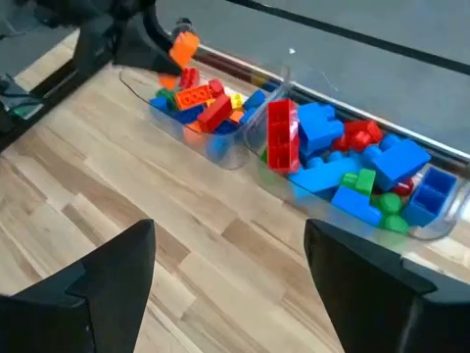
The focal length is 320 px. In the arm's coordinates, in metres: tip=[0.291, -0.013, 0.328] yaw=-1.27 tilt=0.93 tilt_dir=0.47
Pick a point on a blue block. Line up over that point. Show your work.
Blue block: pixel (351, 201)
Going straight down, the gripper lands at: (270, 333)
Gap right in the image ~ 0.114 m
Gap up in the image ~ 0.138 m
Image right, in the arm's axes = (cos(yaw), sin(yaw)) = (cos(-1.27), sin(-1.27)) = (0.296, -0.955)
Image up, in the arm's axes = (-sin(yaw), cos(yaw)) = (0.955, 0.296)
Move = gap right * image right + gap up * image up = 0.114 * (0.296, -0.955) + 0.138 * (0.955, 0.296) = (0.166, -0.068) m
Target = tip + move = (0.291, -0.013) + (0.166, -0.068) = (0.457, -0.081) m
Distance to move = sqrt(0.166**2 + (-0.068)**2) = 0.179 m
Already lined up (within 0.02 m)? 0.179 >= 0.02, so no
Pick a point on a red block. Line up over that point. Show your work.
Red block: pixel (215, 114)
Going straight down, the gripper lands at: (270, 333)
Gap right in the image ~ -0.054 m
Gap up in the image ~ 0.320 m
Image right, in the arm's axes = (cos(yaw), sin(yaw)) = (cos(-1.27), sin(-1.27)) = (0.296, -0.955)
Image up, in the arm's axes = (-sin(yaw), cos(yaw)) = (0.955, 0.296)
Move = gap right * image right + gap up * image up = -0.054 * (0.296, -0.955) + 0.320 * (0.955, 0.296) = (0.290, 0.146) m
Target = tip + move = (0.291, -0.013) + (0.290, 0.146) = (0.581, 0.133) m
Distance to move = sqrt(0.290**2 + 0.146**2) = 0.325 m
Already lined up (within 0.02 m)? 0.325 >= 0.02, so no
